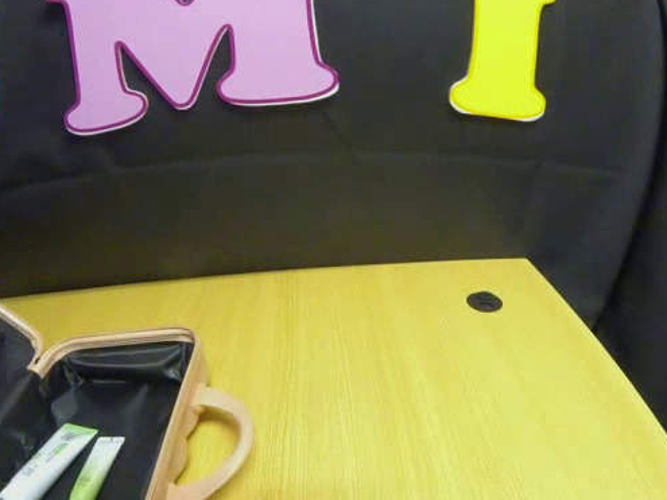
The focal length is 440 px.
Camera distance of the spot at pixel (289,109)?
~21.5 inches.

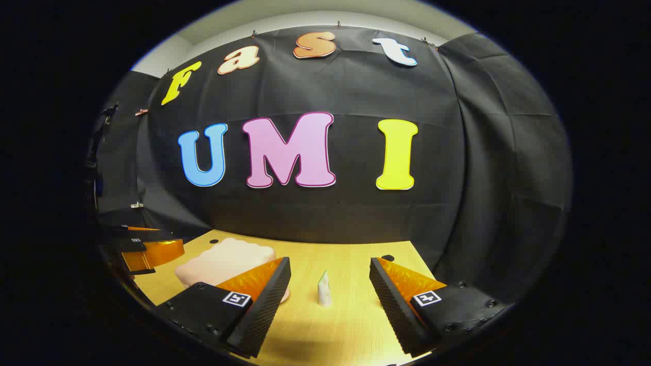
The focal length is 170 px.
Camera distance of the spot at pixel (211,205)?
~26.4 inches.

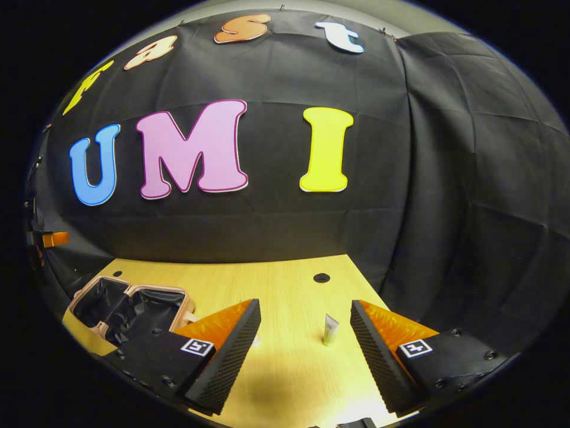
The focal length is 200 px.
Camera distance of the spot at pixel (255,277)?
~24.0 inches.

